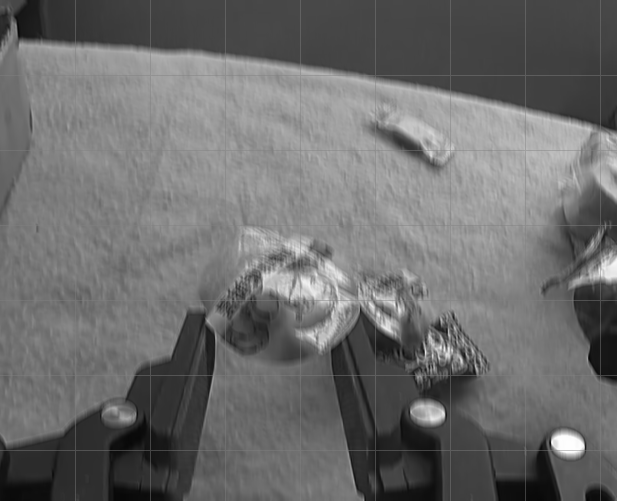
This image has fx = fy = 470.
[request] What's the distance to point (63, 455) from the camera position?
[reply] 7cm
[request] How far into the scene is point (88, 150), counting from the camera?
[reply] 20cm
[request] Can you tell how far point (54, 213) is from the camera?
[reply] 18cm
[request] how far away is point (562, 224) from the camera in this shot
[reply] 24cm
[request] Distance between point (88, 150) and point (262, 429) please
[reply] 15cm
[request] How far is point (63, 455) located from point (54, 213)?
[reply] 14cm
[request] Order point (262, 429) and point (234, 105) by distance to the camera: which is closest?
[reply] point (262, 429)
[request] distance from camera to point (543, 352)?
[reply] 19cm
